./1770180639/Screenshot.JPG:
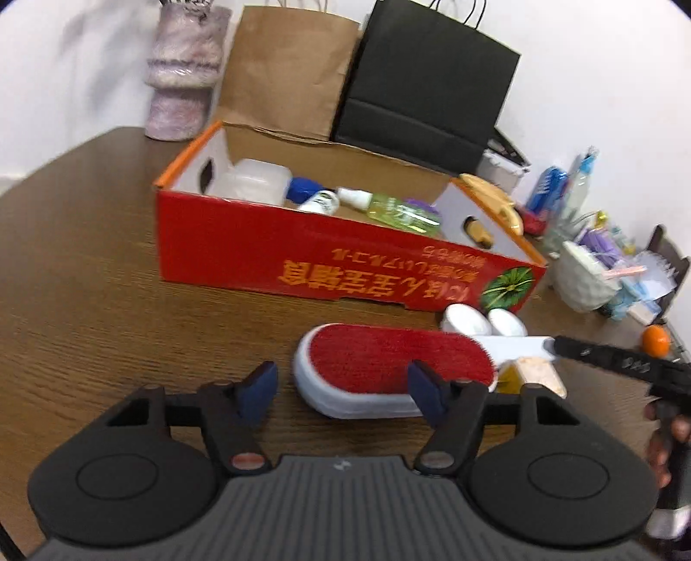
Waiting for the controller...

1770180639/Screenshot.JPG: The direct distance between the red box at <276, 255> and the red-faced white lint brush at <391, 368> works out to 10.2 cm.
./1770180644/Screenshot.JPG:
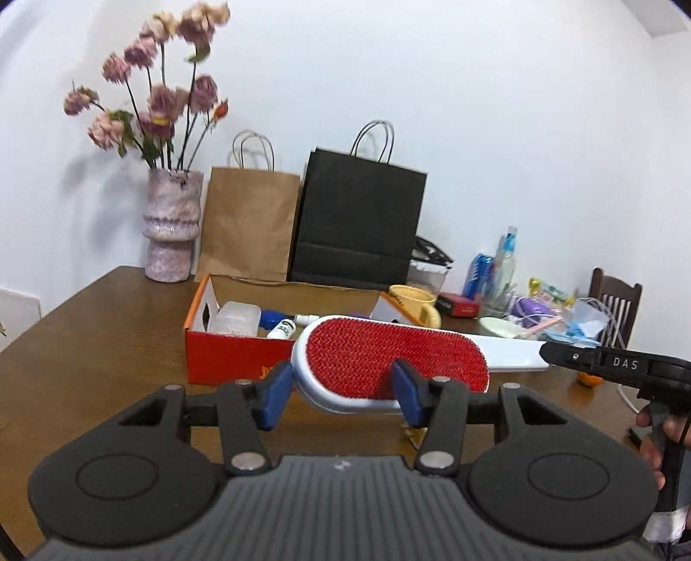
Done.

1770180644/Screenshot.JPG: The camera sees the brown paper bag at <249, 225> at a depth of 66.6 cm.
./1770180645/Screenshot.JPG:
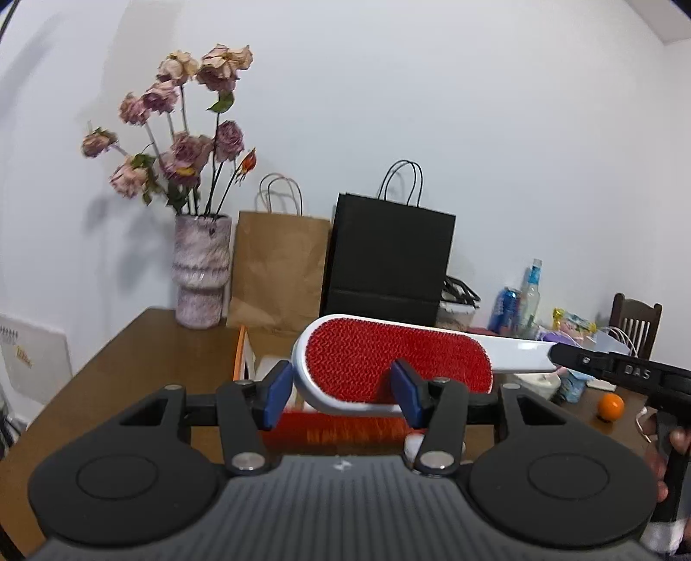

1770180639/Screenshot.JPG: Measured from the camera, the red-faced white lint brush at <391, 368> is 16.2 cm away.
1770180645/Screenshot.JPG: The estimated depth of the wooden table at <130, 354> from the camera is 48.4 cm.
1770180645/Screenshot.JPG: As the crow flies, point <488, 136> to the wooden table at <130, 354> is 97.1 cm.
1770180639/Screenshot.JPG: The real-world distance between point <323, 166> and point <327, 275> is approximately 22.7 cm.
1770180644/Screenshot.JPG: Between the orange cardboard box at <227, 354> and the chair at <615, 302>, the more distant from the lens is the chair.
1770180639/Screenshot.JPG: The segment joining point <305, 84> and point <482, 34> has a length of 30.6 cm.
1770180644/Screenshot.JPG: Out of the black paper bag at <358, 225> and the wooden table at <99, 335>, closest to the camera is the wooden table.
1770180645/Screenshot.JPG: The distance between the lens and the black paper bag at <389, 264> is 67.6 cm.
